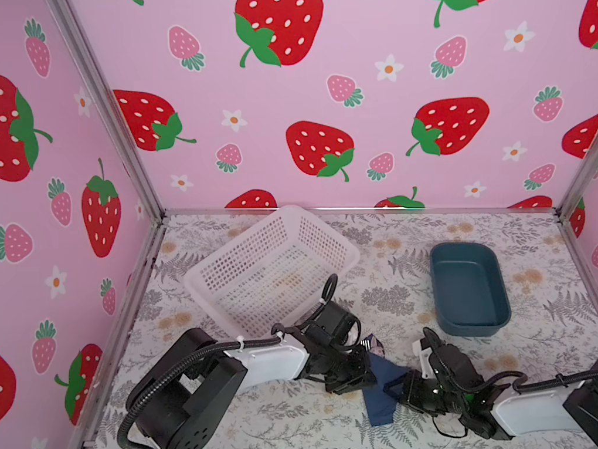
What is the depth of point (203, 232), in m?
1.20
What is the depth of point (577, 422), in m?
0.50
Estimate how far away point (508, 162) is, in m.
1.16
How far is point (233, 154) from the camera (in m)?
1.14
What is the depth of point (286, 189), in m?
1.22
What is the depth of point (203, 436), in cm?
50.0
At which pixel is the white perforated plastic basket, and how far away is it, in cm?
(265, 280), 107.9 cm
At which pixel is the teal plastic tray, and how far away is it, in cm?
(467, 281), 108.4 cm
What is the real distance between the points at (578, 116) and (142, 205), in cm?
118.0
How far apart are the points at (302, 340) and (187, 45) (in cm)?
68.5
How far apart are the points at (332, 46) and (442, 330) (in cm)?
67.6
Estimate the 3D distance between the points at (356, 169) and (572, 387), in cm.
79.5
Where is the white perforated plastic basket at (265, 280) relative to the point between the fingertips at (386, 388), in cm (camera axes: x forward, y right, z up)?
18.0, -28.5, 21.6
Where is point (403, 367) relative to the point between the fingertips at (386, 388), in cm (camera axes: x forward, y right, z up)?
2.9, 3.9, 3.6
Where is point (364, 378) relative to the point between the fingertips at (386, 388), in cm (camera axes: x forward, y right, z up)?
-8.0, -5.1, 4.5
